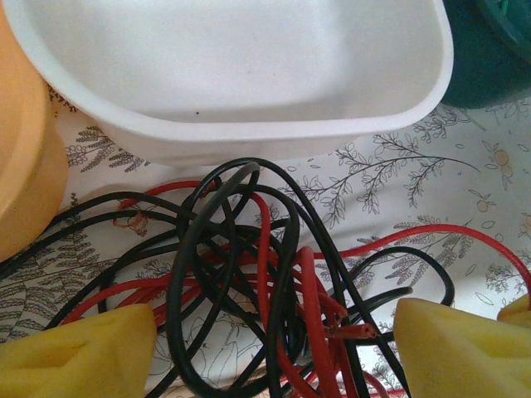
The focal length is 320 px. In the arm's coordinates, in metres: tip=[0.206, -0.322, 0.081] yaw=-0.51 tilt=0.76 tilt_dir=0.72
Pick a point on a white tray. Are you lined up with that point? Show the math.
White tray: pixel (249, 124)
Going straight down, the gripper lands at: (239, 307)
Error right in the image ~ -0.009 m (measured in the arm's xy plane; from this camera angle, the point appears right of the landing spot)
Error up in the image ~ 0.058 m
Image right, in the arm's axes = (cos(yaw), sin(yaw)) = (cos(-0.51), sin(-0.51)) = (0.873, -0.488)
Image up, in the arm's axes = (-sin(yaw), cos(yaw)) = (0.488, 0.873)
Move = error right * image right + error up * image up = -0.009 * (0.873, -0.488) + 0.058 * (0.488, 0.873) = (0.020, 0.055) m
New position = tip + move = (0.206, -0.322) + (0.020, 0.055) = (0.226, -0.267) m
Distance to move = sqrt(0.020**2 + 0.055**2) = 0.059 m
Lined up (within 0.02 m)? 0.059 >= 0.02, so no
